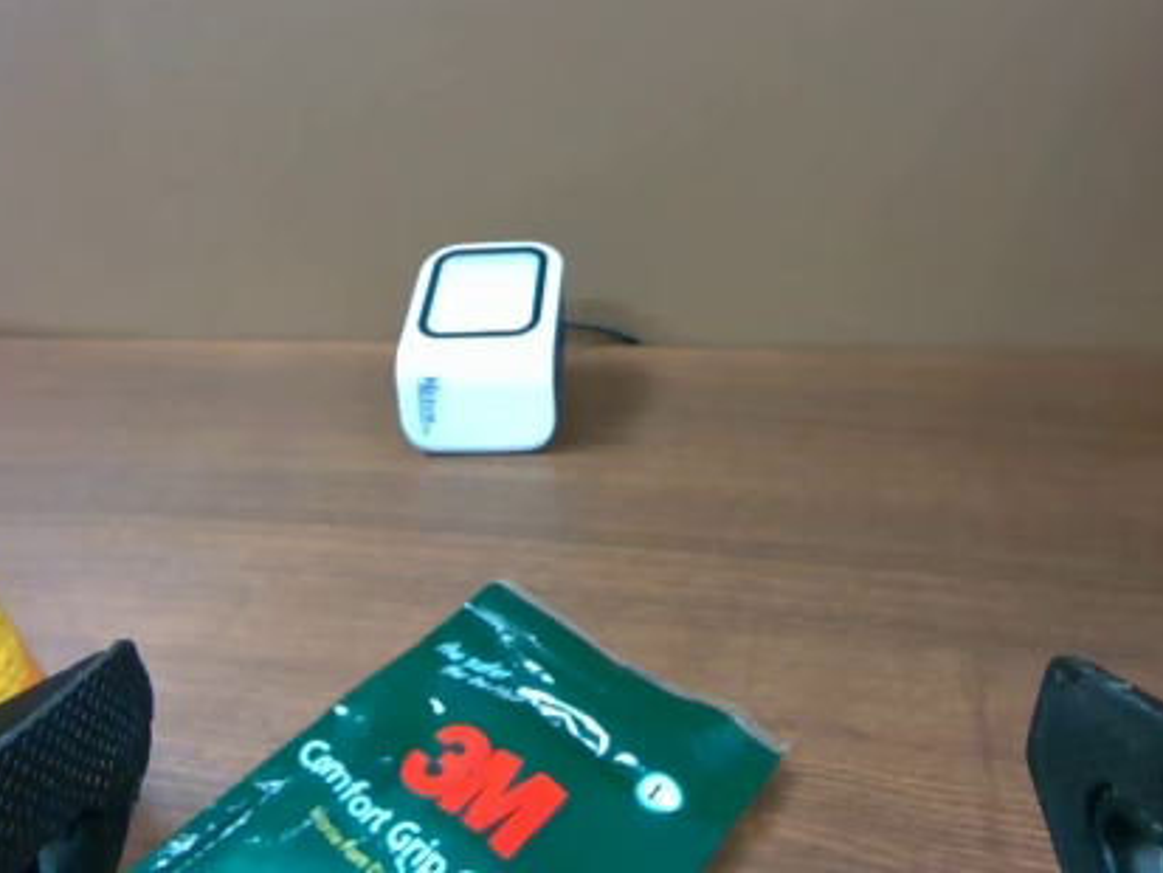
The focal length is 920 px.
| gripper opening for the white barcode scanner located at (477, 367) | 9cm. |
